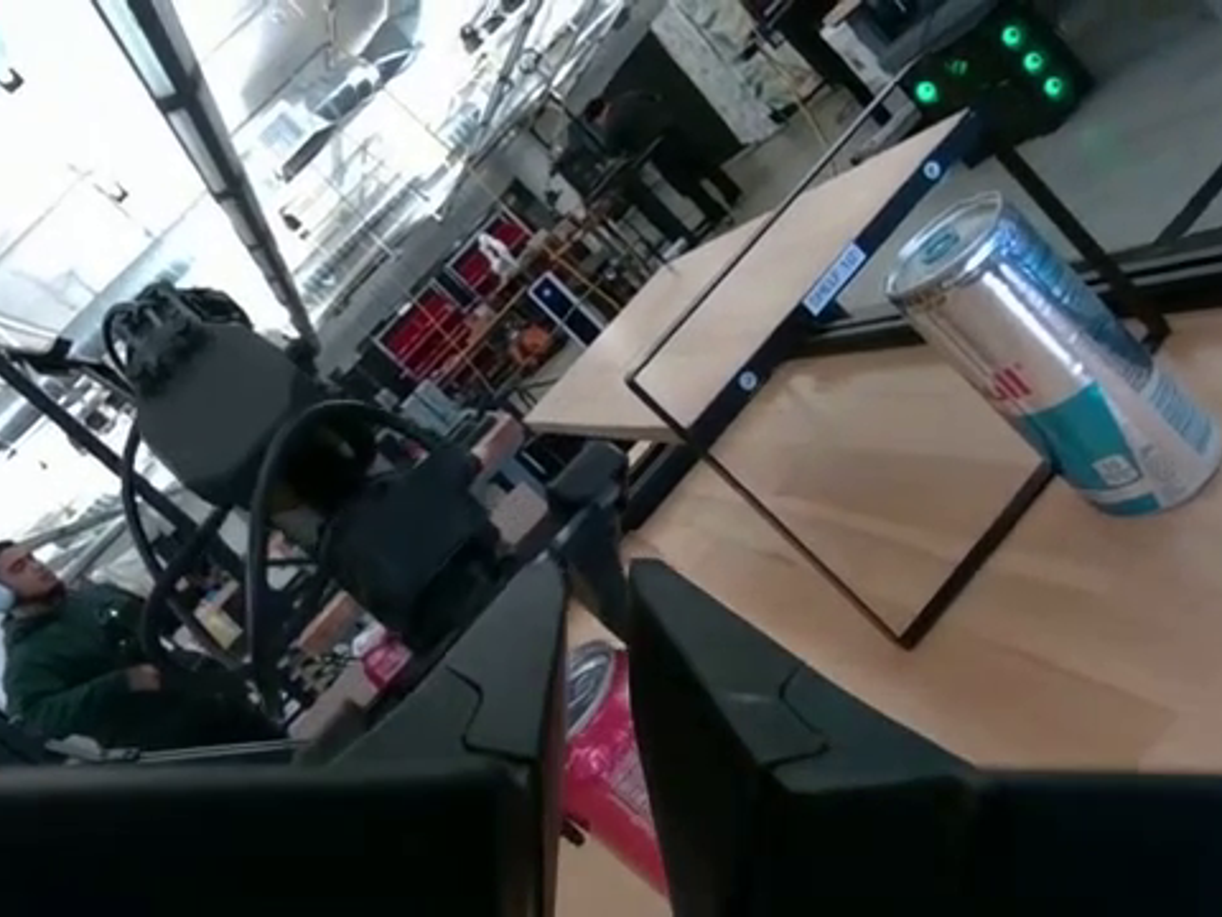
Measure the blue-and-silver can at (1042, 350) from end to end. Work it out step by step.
Real size ≈ 14.2 cm
Endpoints: (927, 227), (1183, 501)
Apparent size = sqrt((1183 - 927)^2 + (501 - 227)^2) = 375 px
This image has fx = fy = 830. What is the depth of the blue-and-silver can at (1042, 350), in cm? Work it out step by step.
Depth = focal length * real size / apparent size = 830 * 14.2 / 375 = 31.4 cm
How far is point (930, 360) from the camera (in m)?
0.564
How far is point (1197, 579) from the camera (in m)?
0.288
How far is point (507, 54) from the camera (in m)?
4.213
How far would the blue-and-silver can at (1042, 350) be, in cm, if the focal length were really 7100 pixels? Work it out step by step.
Depth = focal length * real size / apparent size = 7100 * 14.2 / 375 = 268.9 cm
